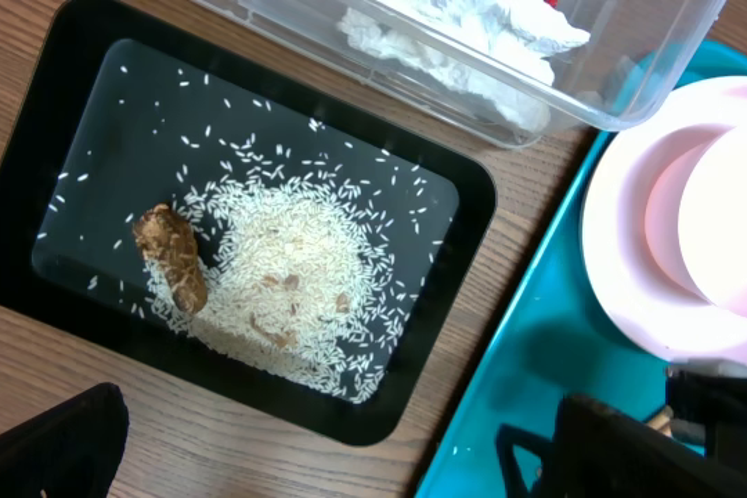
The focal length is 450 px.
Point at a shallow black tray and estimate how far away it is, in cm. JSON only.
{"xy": [97, 22], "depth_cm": 26.1}
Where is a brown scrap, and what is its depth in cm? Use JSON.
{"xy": [162, 228], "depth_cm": 26.9}
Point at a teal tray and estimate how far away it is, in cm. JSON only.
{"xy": [560, 353], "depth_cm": 30.9}
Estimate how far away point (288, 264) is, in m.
0.29
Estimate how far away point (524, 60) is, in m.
0.27
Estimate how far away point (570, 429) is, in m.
0.09
